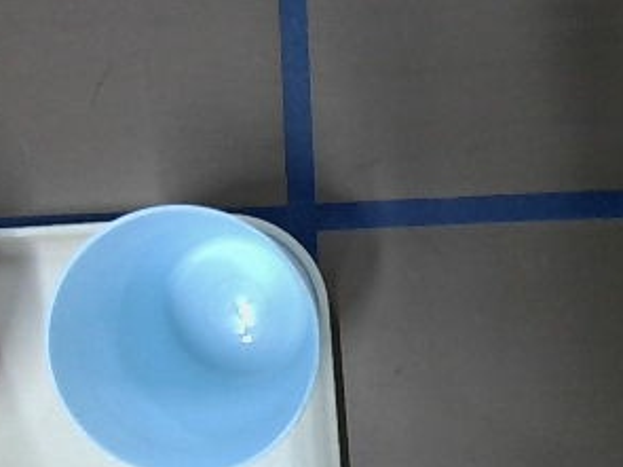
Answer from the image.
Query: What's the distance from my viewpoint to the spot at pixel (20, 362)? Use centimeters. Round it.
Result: Around 35 centimeters.
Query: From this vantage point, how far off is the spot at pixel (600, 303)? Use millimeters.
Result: Around 321 millimeters.
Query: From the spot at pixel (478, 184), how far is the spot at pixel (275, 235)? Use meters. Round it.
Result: Around 0.07 meters.
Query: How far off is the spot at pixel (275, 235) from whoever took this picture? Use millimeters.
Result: Around 326 millimeters.
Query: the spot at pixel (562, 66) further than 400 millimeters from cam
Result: No.
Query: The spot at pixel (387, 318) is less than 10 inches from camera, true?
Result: No.
